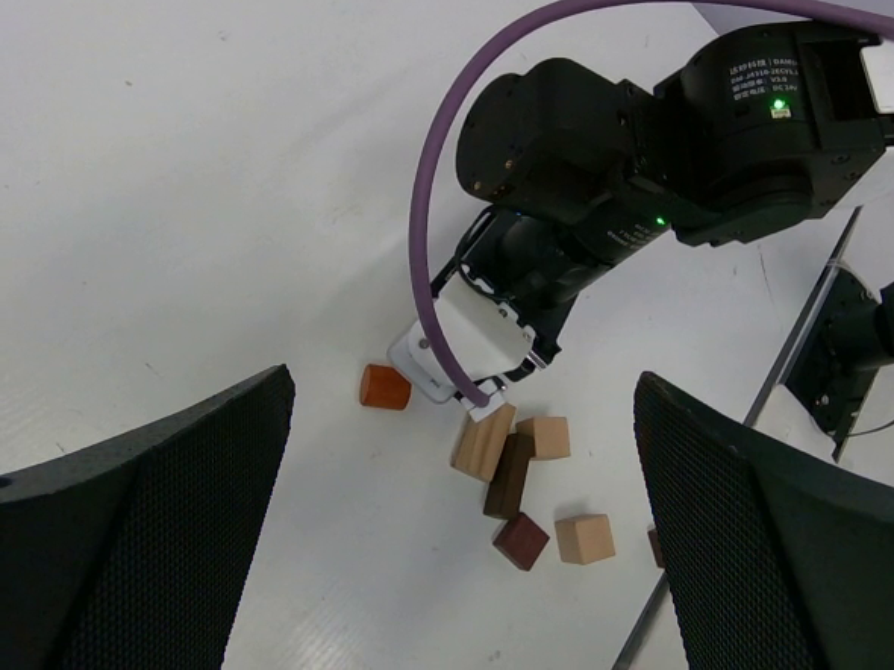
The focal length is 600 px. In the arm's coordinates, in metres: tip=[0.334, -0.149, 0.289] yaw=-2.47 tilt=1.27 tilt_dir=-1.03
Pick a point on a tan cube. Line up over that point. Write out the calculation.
Tan cube: at (584, 537)
Spot straight below the gripper: (310, 474)
Gap right in the image ~ 0.195 m
Gap up in the image ~ -0.036 m
Image right, in the arm's axes = (cos(yaw), sin(yaw)) = (cos(-2.47), sin(-2.47)) = (-0.783, -0.622)
Image up, in the arm's axes = (-sin(yaw), cos(yaw)) = (0.622, -0.783)
Move = gap right * image right + gap up * image up = 0.195 * (-0.783, -0.622) + (-0.036) * (0.622, -0.783) = (-0.175, -0.093) m
New position = tip + move = (0.334, -0.149) + (-0.175, -0.093) = (0.159, -0.242) m
Length of the move = sqrt((-0.175)**2 + (-0.093)**2) = 0.198 m
Lined up already (within 0.02 m)? 0.198 >= 0.02, so no
